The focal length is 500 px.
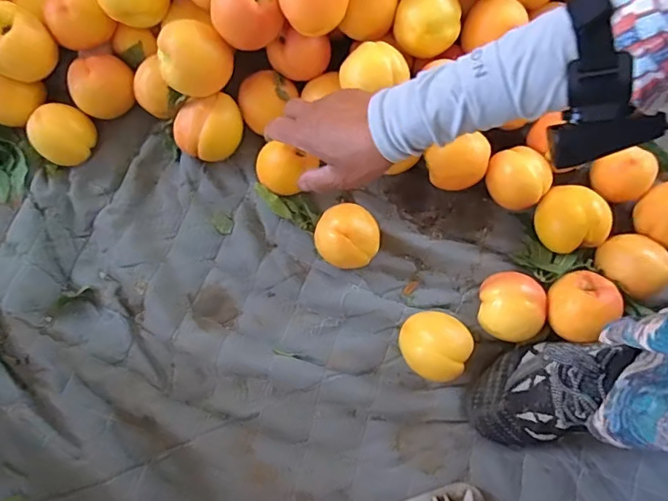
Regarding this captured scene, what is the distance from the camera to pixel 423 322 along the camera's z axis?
0.479 meters

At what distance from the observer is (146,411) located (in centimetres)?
49.3

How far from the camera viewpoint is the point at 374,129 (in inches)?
14.22

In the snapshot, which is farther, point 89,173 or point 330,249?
point 89,173

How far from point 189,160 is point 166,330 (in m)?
0.180

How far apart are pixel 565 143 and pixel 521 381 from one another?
23.1cm

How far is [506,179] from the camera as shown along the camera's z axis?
1.618 ft

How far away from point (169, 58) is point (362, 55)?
17.6 centimetres

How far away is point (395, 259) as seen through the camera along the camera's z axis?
51.9 centimetres

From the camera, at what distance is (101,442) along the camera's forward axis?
0.483 m

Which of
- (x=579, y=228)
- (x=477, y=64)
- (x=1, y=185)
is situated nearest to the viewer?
(x=477, y=64)

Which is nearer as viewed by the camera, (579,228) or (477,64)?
(477,64)

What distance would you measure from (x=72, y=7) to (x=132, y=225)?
215mm

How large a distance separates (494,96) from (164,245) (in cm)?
36.5

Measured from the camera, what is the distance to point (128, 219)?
0.530m

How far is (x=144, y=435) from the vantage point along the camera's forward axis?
500 millimetres

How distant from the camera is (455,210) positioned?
1.722 ft

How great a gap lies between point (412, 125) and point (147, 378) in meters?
0.368

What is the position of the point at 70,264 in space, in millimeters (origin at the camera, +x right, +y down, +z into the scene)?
(-284, 15, 537)

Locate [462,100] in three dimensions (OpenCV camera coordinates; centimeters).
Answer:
(8.5, -9.9, 33.0)

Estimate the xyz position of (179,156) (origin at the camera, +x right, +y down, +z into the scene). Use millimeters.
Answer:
(-168, -103, 542)

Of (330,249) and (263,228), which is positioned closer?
(330,249)

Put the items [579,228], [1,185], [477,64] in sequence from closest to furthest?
[477,64] → [579,228] → [1,185]
